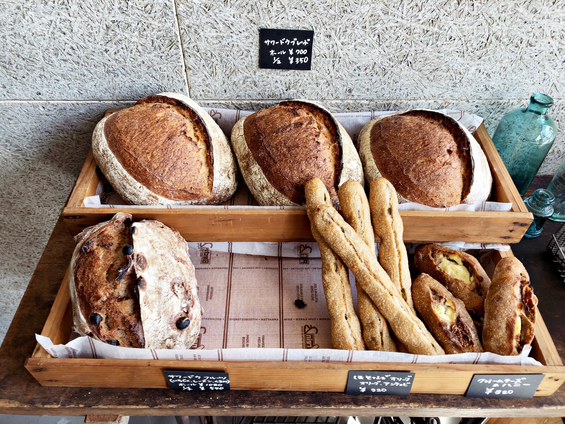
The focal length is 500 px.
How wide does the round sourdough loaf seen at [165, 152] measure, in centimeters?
Roughly 22.4 centimeters.
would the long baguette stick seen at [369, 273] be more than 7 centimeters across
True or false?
False.
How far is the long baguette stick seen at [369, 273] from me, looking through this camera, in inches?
Roughly 26.0 inches.
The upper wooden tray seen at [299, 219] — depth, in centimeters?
Roughly 72.9 centimeters.
